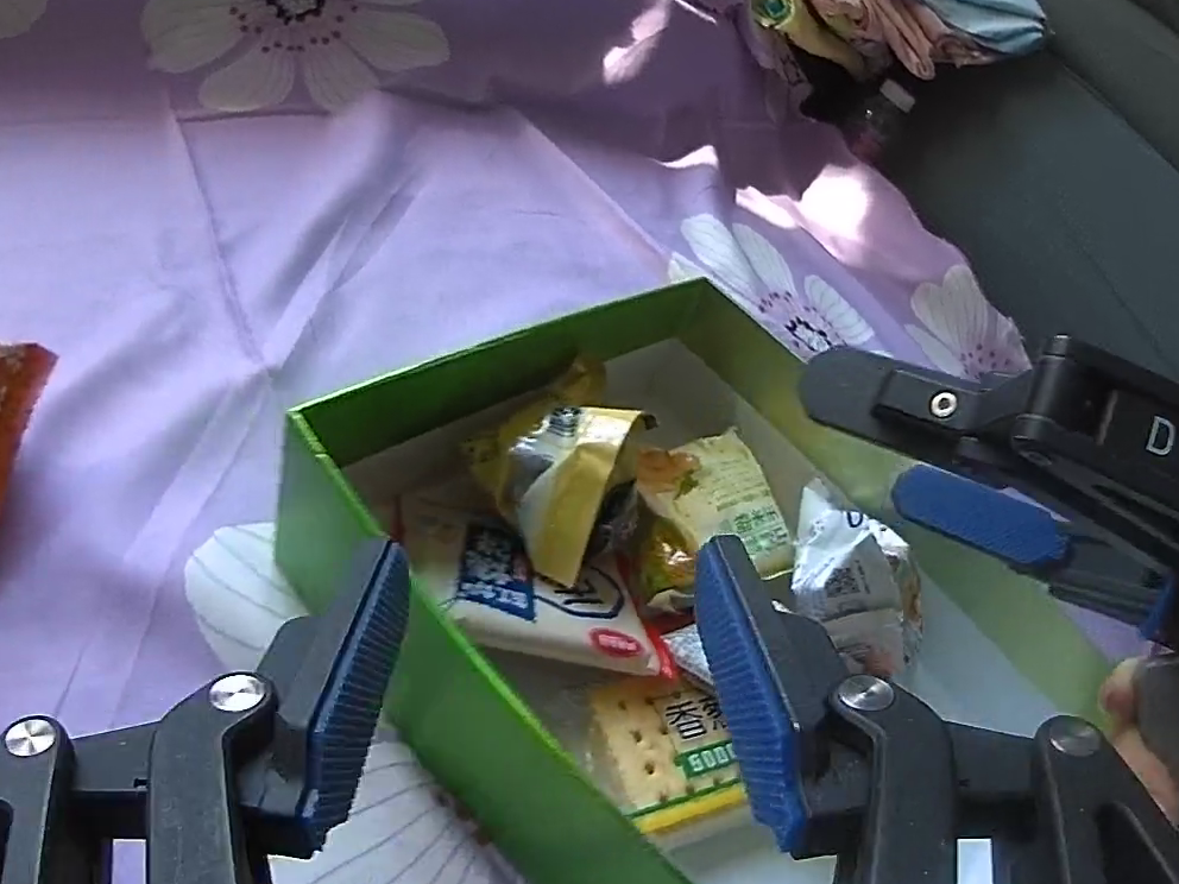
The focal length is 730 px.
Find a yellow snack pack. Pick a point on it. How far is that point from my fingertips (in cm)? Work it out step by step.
Where the fingertips would meet: at (553, 555), depth: about 13.1 cm
Yellow snack pack: at (558, 466), depth: about 22.6 cm
Forward = object depth - fingertip depth = 22.6 - 13.1 = 9.5 cm
Right of the fingertips: about 0.1 cm
Down from the fingertips: about -0.3 cm
Total distance = sqrt(forward^2 + right^2 + down^2) = sqrt(9.5^2 + 0.1^2 + (-0.3)^2) = 9.5 cm
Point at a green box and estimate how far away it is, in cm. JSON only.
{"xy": [458, 713], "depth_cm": 15.9}
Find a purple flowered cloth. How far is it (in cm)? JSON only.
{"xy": [42, 54], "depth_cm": 35.9}
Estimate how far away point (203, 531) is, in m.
0.212
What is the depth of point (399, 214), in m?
0.380
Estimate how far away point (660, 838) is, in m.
0.182
